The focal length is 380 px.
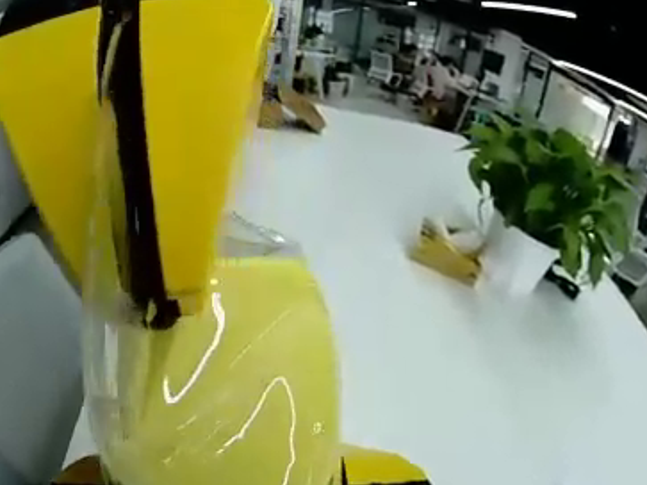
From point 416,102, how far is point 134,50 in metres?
6.02

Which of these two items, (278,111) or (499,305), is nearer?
(499,305)

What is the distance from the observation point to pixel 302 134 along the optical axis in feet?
3.98

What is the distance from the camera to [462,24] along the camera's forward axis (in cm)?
486.5

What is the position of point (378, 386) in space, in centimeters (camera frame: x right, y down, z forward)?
(7.2, 16.9, 42.8)

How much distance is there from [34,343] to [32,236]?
0.12 metres

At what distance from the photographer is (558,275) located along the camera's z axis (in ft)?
2.46

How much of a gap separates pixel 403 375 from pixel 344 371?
3.12 inches

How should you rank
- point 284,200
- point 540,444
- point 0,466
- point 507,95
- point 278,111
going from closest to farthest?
point 0,466, point 540,444, point 284,200, point 278,111, point 507,95

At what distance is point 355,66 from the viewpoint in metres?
5.64

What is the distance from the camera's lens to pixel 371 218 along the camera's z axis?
785mm

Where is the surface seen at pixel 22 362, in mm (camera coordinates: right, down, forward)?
(-288, 113, 264)

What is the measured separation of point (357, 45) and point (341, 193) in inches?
219.42

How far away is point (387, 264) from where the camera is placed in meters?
0.65

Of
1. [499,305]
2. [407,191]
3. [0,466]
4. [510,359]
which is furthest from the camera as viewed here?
[407,191]

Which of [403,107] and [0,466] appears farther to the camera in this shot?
[403,107]

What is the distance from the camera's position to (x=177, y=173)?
4.6cm

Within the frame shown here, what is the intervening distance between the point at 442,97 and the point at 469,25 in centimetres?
132.5

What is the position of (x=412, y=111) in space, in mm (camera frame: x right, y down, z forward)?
(1399, -1964, 5343)

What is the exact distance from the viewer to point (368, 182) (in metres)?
0.96

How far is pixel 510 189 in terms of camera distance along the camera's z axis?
23.56 inches

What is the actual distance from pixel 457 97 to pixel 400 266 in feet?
17.61
